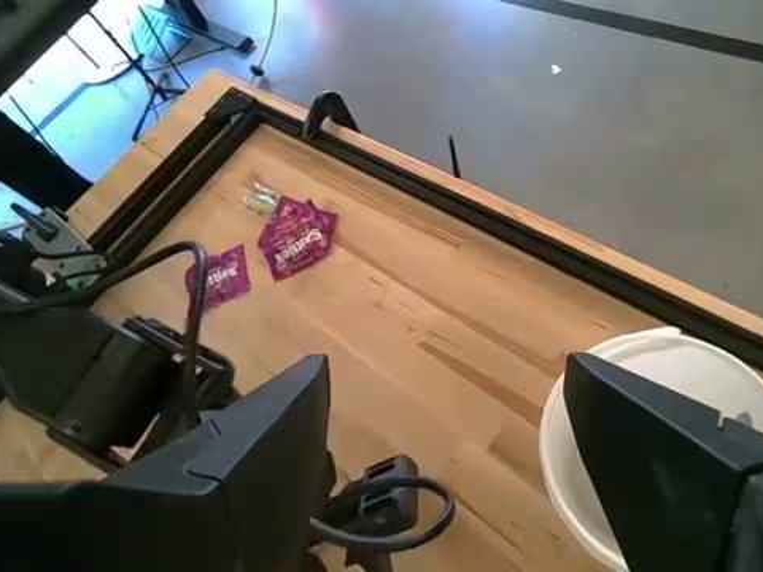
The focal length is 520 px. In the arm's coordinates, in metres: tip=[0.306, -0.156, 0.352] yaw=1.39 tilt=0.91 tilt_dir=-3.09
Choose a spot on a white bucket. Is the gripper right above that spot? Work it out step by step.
White bucket: pixel (676, 359)
Spot straight below the gripper: (554, 522)
Offset right in the image ≈ 0.096 m
Offset up in the image ≈ 0.087 m
Image right, in the arm's axes = (cos(yaw), sin(yaw)) = (cos(1.39), sin(1.39)) = (0.180, 0.984)
Image up, in the arm's axes = (-sin(yaw), cos(yaw)) = (-0.984, 0.180)
Move = offset right × image right + offset up × image up = 0.096 × (0.180, 0.984) + 0.087 × (-0.984, 0.180) = (-0.068, 0.110) m
New position = tip + move = (0.306, -0.156) + (-0.068, 0.110) = (0.238, -0.046) m
Length of the move = √((-0.068)² + 0.110²) = 0.129 m
Lined up (within 0.02 m)? 0.129 ≥ 0.02, so no
